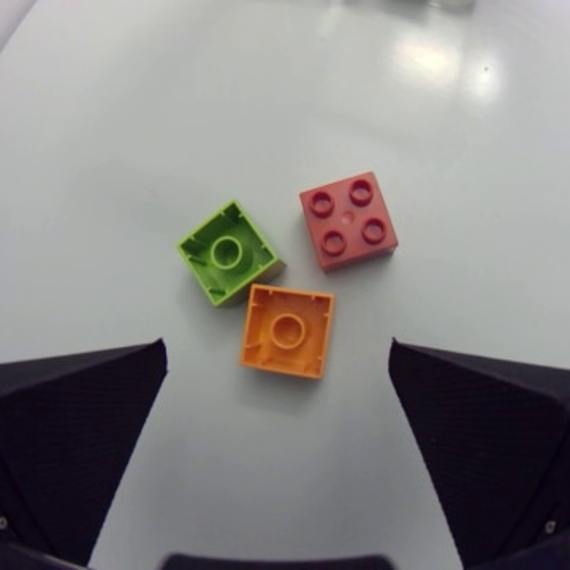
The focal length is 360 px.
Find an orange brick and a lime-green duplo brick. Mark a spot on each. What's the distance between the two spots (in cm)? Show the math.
Orange brick: pixel (288, 314), depth ≈ 13.7 cm
Lime-green duplo brick: pixel (225, 250), depth ≈ 14.7 cm
Offset in the image plane ≈ 3.6 cm
Depth offset = 14.7 − 13.7 = 1.0 cm
Total distance = √(offset in the image plane² + depth offset²) = √(3.6² + 1.0²) = 3.7 cm
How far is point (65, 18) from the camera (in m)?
0.242
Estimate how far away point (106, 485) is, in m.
0.064
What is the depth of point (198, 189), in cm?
17.4
